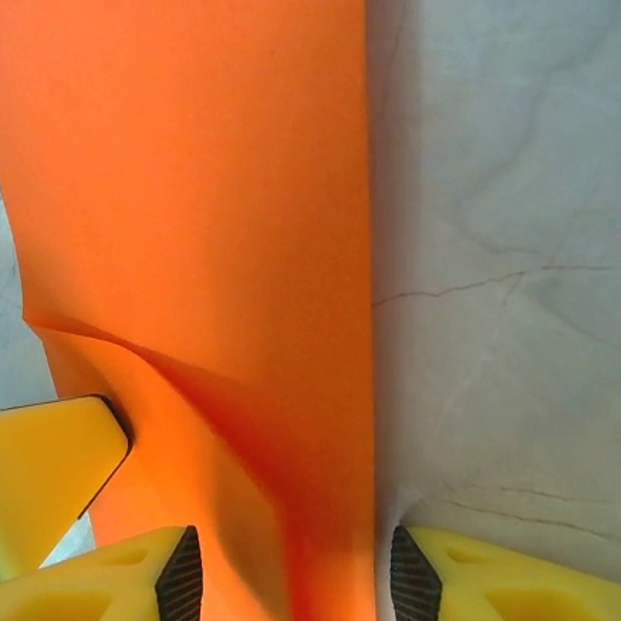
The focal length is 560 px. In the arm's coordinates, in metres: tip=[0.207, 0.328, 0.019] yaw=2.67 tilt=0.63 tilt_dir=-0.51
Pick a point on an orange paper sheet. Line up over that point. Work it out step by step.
Orange paper sheet: at (178, 142)
Going straight down, the gripper lands at: (324, 523)
Error right in the image ≈ -0.026 m
Error up in the image ≈ 0.063 m
Image right, in the arm's axes = (cos(yaw), sin(yaw)) = (cos(2.67), sin(2.67)) = (-0.891, 0.454)
Image up, in the arm's axes = (-sin(yaw), cos(yaw)) = (-0.454, -0.891)
Move = error right * image right + error up * image up = -0.026 * (-0.891, 0.454) + 0.063 * (-0.454, -0.891) = (-0.005, -0.068) m
New position = tip + move = (0.207, 0.328) + (-0.005, -0.068) = (0.202, 0.260) m
Distance to move = sqrt((-0.005)^2 + (-0.068)^2) = 0.068 m
Already lined up (within 0.02 m)? 0.068 >= 0.02, so no
